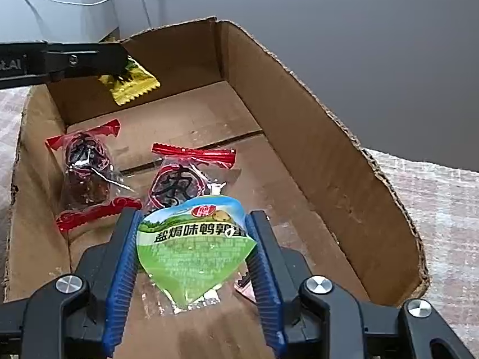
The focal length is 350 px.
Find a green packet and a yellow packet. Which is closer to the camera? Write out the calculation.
Green packet: pixel (193, 254), depth ≈ 9.3 cm
Yellow packet: pixel (134, 83), depth ≈ 19.8 cm
Compare the depths: 9.3 < 19.8
Closer to the camera: green packet
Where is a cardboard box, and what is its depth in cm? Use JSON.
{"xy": [356, 170], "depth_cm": 15.8}
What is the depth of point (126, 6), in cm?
75.0
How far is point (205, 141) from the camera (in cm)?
26.0
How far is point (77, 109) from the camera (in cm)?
29.8
